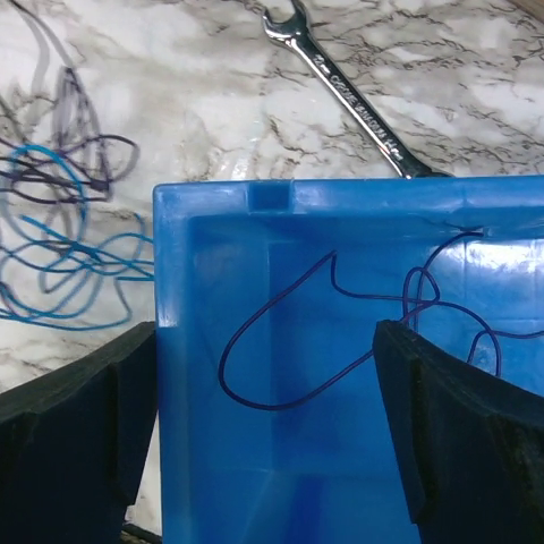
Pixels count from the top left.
[request] What side-to-side motion aligns the claw with the wrench at (291, 34)? No need to be exact.
[reply] right: 1 centimeter
[request] How much space is there between your fingertips and the blue bin at (306, 475)? No need to be exact.
[reply] 11 centimeters
[request] What distance along the pointing axis separates the jaws from the wrench at (291, 34)? No need to be exact.
[reply] 17 centimeters
